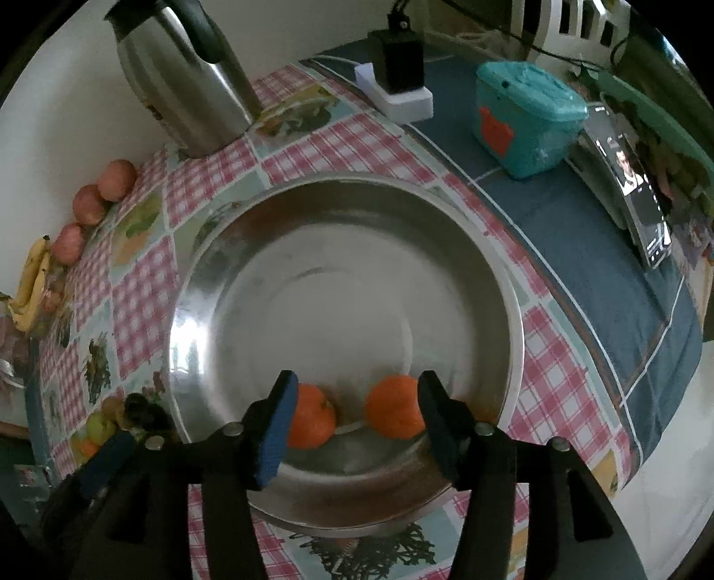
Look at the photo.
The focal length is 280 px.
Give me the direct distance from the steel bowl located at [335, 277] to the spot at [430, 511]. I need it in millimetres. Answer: 157 millimetres.
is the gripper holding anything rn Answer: No, the gripper is open with nothing held between its fingers, though the fingertips are right by the round orange items in the metal basin.
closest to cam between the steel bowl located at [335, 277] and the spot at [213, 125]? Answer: The steel bowl located at [335, 277].
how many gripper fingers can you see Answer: Two gripper fingers are visible.
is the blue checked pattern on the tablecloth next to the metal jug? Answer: The checked pattern by the metal jug is pink and white, not blue.
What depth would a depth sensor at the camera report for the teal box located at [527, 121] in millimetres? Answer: 129 millimetres.
